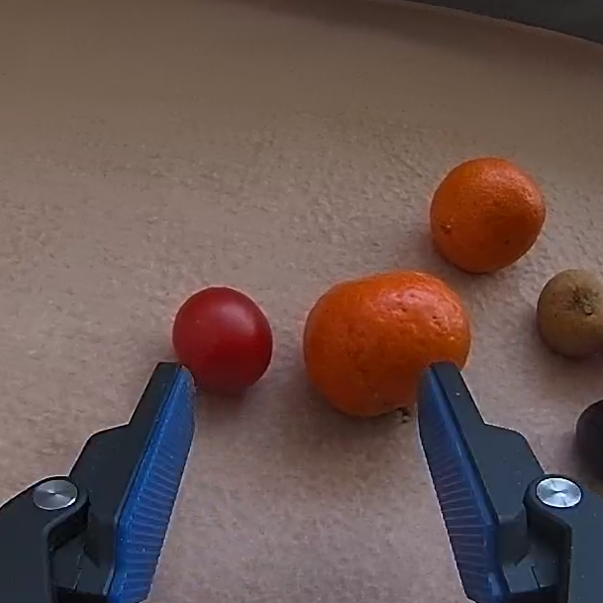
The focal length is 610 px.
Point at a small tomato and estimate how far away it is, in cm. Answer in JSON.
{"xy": [223, 338], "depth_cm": 13.6}
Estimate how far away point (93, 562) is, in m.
0.067
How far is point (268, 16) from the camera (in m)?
0.271
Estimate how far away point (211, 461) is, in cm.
13.0
